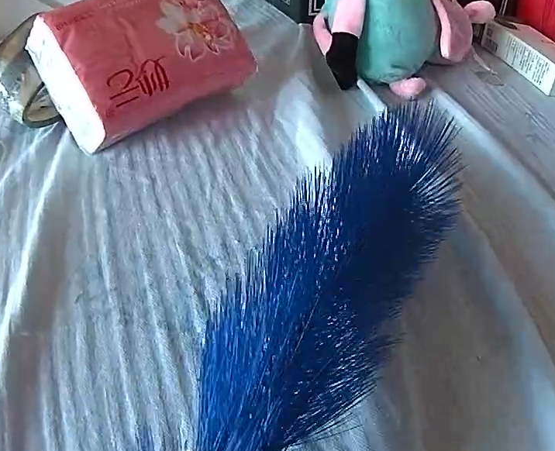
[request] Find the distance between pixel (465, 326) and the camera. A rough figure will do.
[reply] 195 mm.
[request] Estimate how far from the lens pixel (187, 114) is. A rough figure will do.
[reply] 311 mm.
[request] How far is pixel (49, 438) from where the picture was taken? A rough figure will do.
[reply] 147 mm.
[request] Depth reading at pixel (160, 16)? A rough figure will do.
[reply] 266 mm.
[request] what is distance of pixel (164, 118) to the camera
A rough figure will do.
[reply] 305 mm.
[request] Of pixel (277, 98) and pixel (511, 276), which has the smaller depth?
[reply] Pixel (511, 276).
